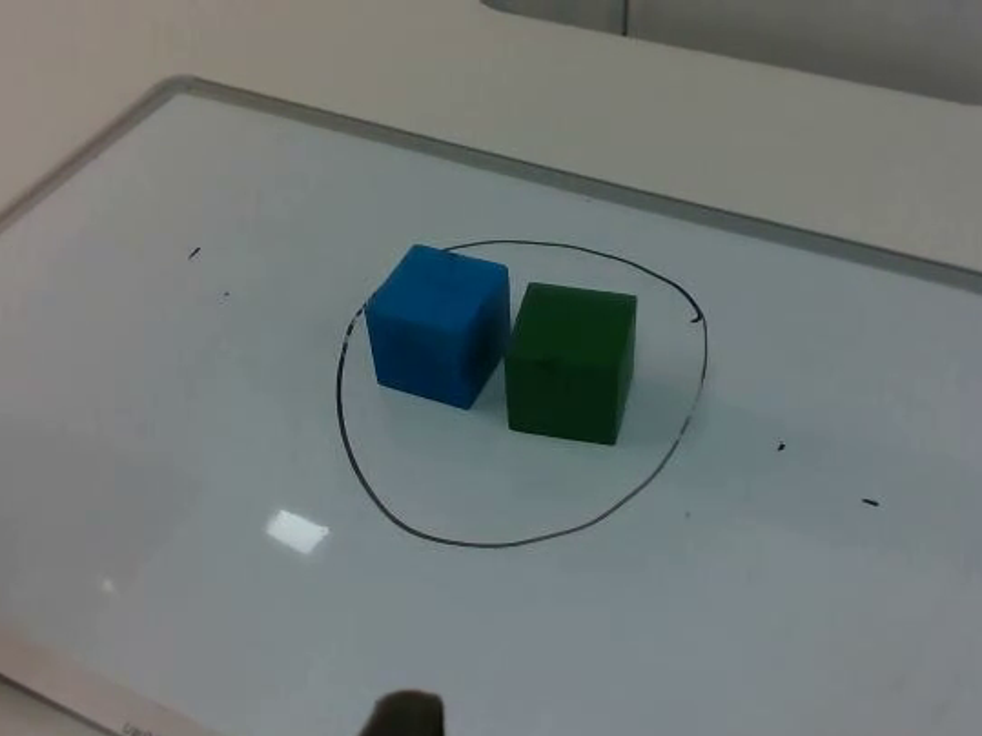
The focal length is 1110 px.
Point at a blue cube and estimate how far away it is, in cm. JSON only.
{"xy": [436, 327], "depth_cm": 48.7}
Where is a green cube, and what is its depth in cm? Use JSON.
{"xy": [571, 361], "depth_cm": 46.8}
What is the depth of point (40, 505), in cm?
49.9
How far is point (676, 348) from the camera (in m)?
0.544
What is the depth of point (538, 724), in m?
0.413
